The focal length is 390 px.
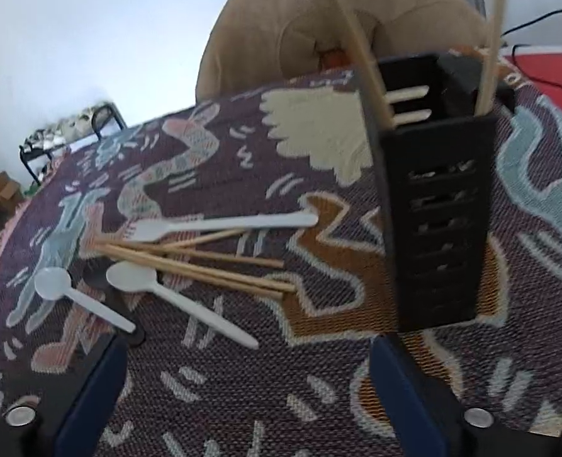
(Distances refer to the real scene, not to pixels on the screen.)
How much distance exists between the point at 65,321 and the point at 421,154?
29.8 centimetres

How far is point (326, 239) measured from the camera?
0.889 ft

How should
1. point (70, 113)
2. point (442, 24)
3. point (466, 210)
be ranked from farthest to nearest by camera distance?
1. point (70, 113)
2. point (442, 24)
3. point (466, 210)

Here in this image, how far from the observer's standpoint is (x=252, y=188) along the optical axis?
0.347m

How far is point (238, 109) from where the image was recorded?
1.628ft

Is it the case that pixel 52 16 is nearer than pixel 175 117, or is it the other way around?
pixel 175 117

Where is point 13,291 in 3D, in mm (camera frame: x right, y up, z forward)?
(-288, -68, 344)

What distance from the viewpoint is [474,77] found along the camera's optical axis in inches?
5.27

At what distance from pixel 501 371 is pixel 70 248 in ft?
1.296

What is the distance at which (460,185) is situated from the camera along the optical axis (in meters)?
0.136

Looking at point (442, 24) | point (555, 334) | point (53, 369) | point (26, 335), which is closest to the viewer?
point (555, 334)

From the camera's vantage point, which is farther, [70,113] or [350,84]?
[70,113]

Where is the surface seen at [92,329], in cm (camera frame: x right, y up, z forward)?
(-14.5, -7.9, 26.8)

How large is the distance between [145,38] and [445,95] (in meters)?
1.808

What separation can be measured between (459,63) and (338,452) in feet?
0.607

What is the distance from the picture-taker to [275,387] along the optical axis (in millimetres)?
198

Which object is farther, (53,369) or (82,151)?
(82,151)

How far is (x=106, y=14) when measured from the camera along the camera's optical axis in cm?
150.3

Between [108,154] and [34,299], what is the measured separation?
28.6cm

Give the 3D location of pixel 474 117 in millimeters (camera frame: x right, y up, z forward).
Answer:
(68, 38, 119)

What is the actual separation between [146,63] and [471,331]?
1.890 meters

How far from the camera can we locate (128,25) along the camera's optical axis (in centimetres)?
154.7

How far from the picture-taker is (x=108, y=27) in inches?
61.02
